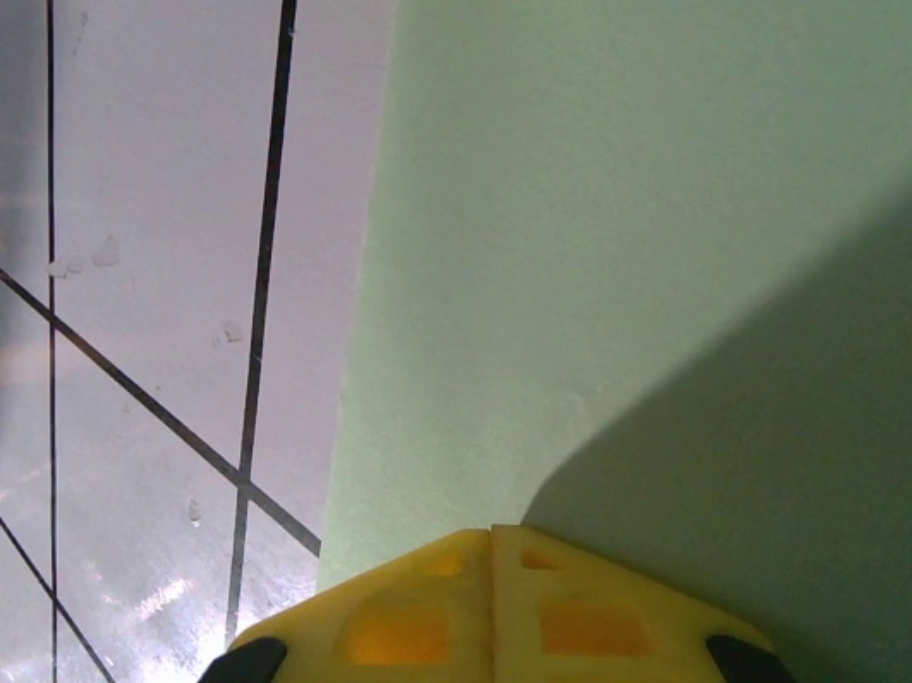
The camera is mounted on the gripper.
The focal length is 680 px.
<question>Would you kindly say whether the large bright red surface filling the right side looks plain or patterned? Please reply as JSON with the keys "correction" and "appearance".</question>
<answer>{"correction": "The large surface on the right is pale green, not bright red.", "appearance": "plain"}</answer>
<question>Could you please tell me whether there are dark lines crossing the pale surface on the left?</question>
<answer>Yes, there are.</answer>
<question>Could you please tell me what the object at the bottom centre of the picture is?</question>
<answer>It is a pair of yellow gripper fingers with their tips together.</answer>
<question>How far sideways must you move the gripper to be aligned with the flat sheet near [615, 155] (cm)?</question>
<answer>The TCP must translate sideways to align with the flat sheet near [615, 155], by 1.4 cm right.</answer>
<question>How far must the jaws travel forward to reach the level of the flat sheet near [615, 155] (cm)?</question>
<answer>The axial distance from the jaws to the flat sheet near [615, 155] is 0.8 cm.</answer>
